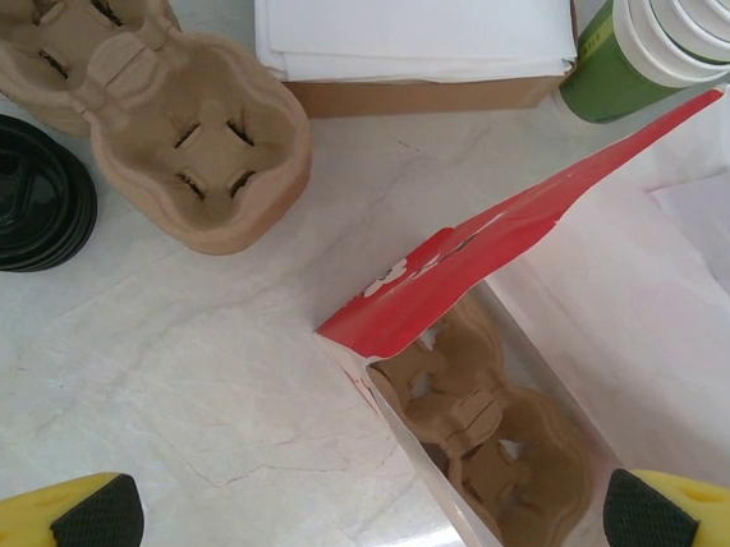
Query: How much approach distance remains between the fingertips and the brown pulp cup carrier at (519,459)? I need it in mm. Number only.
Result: 219
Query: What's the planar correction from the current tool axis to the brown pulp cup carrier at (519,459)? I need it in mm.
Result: right: 113 and down: 194
